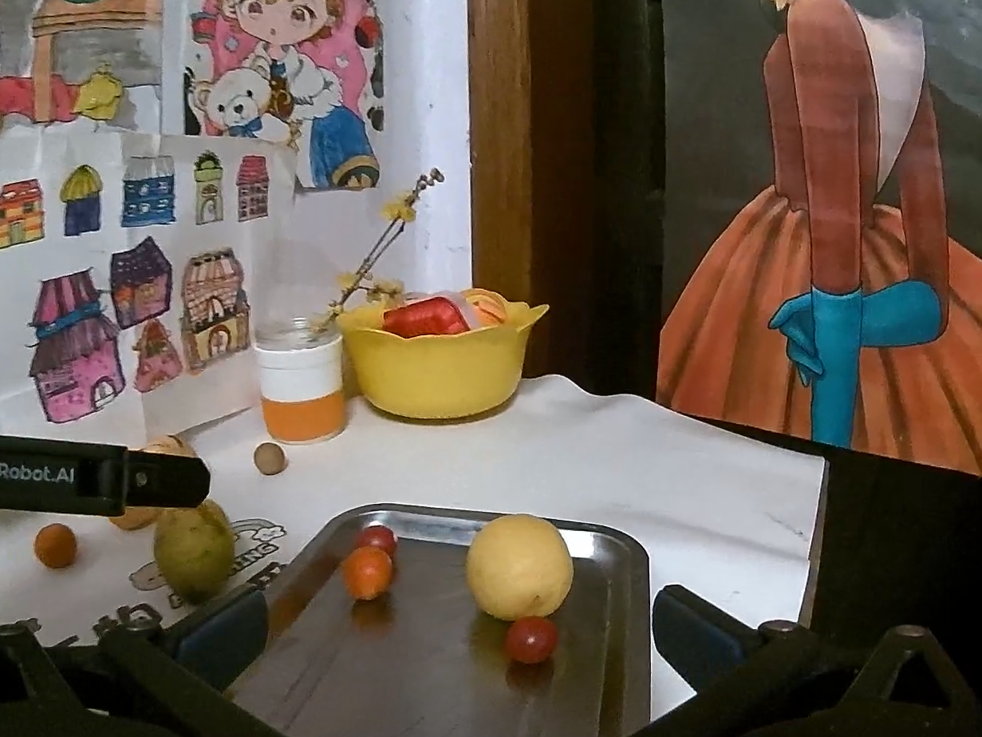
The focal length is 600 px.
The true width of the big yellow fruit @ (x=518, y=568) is 0.056 metres.
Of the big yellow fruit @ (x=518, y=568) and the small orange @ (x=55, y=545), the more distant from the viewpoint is the small orange.
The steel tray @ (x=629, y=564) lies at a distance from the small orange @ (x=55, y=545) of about 0.378 metres.
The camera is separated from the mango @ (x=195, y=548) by 0.312 metres.
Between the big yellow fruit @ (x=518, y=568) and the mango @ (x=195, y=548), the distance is 0.180 metres.
